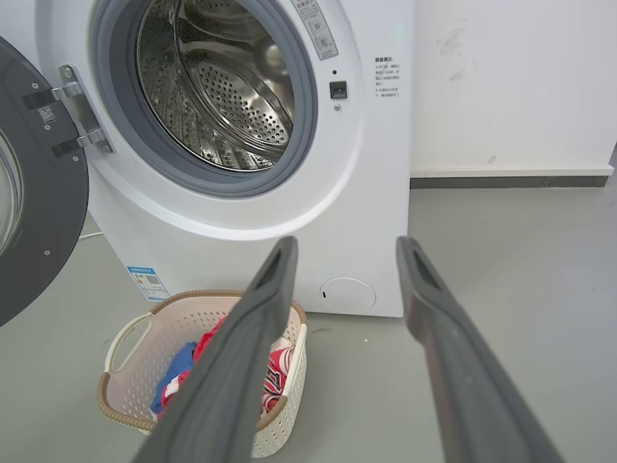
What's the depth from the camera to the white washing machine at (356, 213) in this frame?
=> 50.6 centimetres.
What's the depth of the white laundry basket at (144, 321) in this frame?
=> 58.4 centimetres.
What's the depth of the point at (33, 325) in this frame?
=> 85.3 centimetres.
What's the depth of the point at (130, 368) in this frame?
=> 54.6 centimetres.
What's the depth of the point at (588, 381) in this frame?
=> 50.0 centimetres.
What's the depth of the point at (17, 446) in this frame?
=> 59.3 centimetres.
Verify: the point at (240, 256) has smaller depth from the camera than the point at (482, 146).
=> Yep.
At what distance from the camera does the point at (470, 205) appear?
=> 96.8 centimetres.
